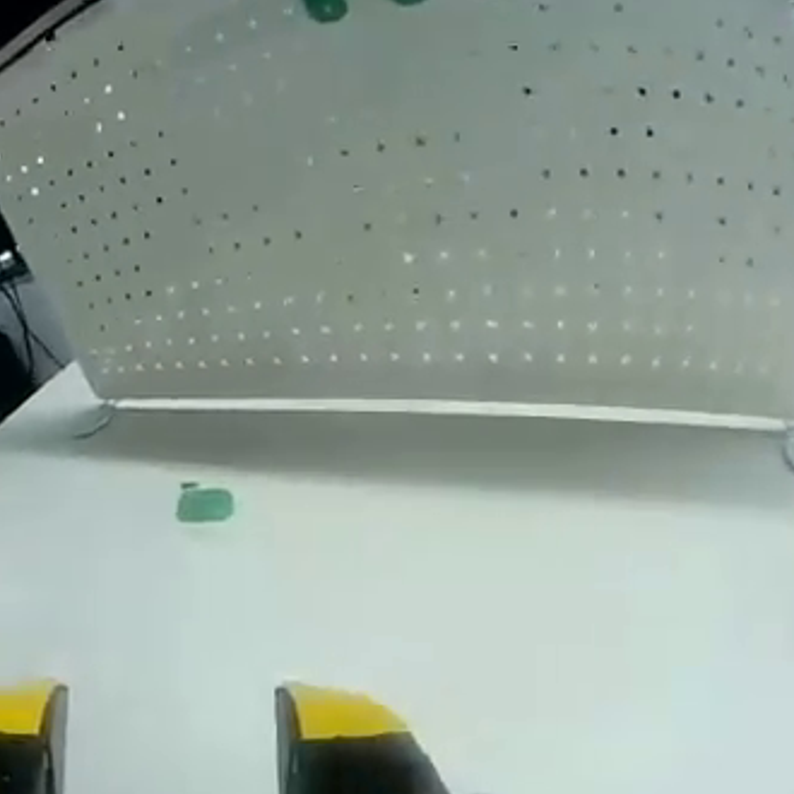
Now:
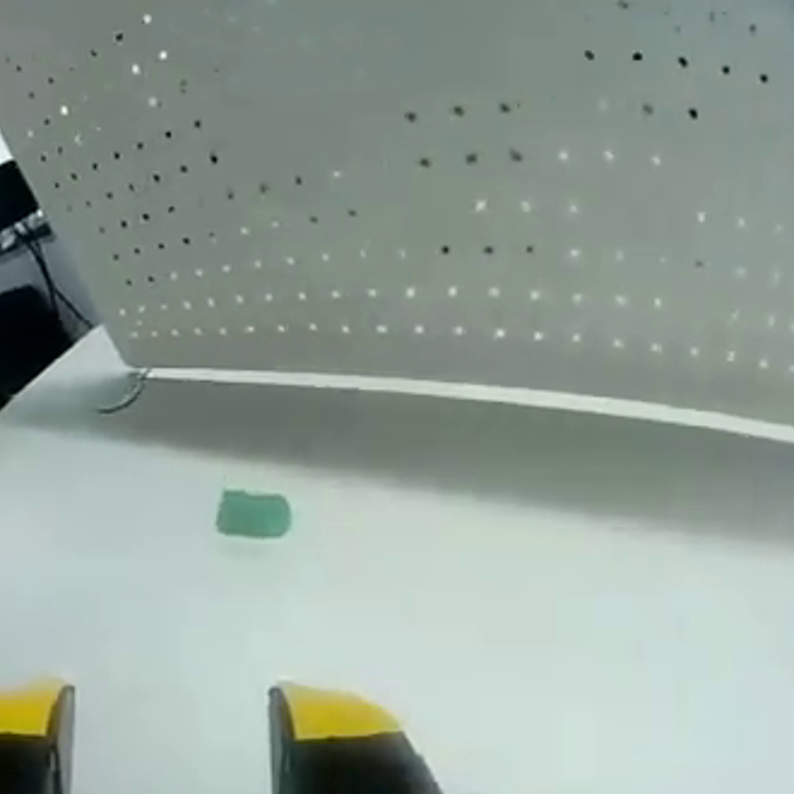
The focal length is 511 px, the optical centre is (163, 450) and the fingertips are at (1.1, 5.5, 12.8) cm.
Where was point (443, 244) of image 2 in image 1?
[381, 288]
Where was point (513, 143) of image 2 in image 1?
[431, 201]
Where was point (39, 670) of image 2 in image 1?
[33, 670]
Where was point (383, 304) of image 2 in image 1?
[329, 338]
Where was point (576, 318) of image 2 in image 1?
[491, 340]
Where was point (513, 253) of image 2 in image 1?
[436, 292]
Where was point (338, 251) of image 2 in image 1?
[285, 295]
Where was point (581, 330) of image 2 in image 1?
[496, 350]
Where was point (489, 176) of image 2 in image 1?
[413, 230]
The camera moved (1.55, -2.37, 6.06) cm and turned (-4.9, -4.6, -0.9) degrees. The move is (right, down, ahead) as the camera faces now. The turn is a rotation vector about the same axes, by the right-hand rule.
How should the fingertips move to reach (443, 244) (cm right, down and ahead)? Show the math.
Match in image 1: (381, 288)
Lens distortion: too large to triangulate
Estimated depth: about 23.3 cm
Right of the camera: about 15.3 cm
Down from the camera: about -11.3 cm
Offset = (right, down, depth) - fingertips = (15.3, -11.3, 23.3) - (1.1, 5.5, 12.8) = (14.2, -16.8, 10.5) cm
Is that point where the fingertips would close? no
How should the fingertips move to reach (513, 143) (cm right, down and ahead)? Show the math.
Match in image 1: (431, 201)
Lens distortion: too large to triangulate
Estimated depth: about 16.8 cm
Right of the camera: about 16.8 cm
Down from the camera: about -14.8 cm
Offset = (right, down, depth) - fingertips = (16.8, -14.8, 16.8) - (1.1, 5.5, 12.8) = (15.7, -20.3, 4.0) cm
Is that point where the fingertips would close? no
